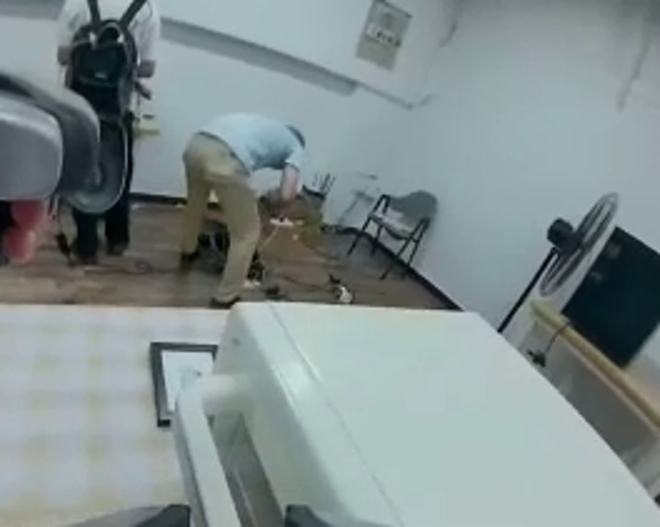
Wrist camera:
[request] Tell me the distance from the camera to the surface at column 296, row 103. [m] Number only.
[reply] 3.21
[request] Tell me the distance from the camera to the surface at column 346, row 38. [m] Number only.
[reply] 3.08
[request] Tell me the distance from the camera to the surface at column 531, row 83. [m] Number only.
[reply] 2.87
[request] Tell me the distance from the camera to the surface at column 161, row 480. [m] Number only.
[reply] 0.34
[request] Tell me the distance from the camera to the surface at column 526, row 268. [m] Number only.
[reply] 2.85
[request] Tell me the distance from the camera to the surface at column 531, row 156. [m] Number only.
[reply] 2.87
[request] Say the depth of the surface at column 388, row 111. [m] Number only.
[reply] 3.66
